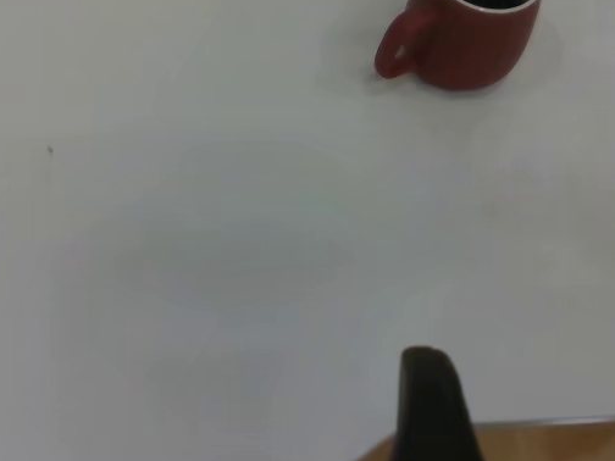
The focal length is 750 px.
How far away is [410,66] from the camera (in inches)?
22.21

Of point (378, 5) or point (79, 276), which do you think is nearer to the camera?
point (79, 276)

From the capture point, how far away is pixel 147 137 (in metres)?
0.55

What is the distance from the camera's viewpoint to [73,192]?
1.731 feet

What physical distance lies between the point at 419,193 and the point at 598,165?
141mm

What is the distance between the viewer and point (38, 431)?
1.500 feet

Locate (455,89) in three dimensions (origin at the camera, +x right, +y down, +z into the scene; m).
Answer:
(0.115, -0.110, 0.582)

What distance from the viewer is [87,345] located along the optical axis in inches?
18.96

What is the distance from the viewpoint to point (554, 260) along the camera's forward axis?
0.53 meters

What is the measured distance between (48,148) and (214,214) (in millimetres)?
130

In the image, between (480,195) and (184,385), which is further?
(480,195)

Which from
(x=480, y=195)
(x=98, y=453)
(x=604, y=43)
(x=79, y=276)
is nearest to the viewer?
(x=98, y=453)

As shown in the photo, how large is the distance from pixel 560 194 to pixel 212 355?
0.917 feet

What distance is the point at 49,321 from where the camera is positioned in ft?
1.60

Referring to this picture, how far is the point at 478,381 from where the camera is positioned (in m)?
0.49

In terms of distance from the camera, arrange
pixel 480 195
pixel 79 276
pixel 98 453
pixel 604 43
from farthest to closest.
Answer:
pixel 604 43 > pixel 480 195 > pixel 79 276 > pixel 98 453

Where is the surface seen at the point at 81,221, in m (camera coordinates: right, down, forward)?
(-0.156, -0.006, 0.518)

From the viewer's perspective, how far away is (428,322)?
505mm

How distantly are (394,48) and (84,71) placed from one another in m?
0.23

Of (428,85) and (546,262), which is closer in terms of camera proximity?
(546,262)

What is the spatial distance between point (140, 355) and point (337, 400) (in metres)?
0.13

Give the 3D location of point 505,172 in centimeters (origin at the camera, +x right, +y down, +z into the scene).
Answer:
(14.8, -4.3, 56.0)

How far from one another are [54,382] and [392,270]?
9.16 inches
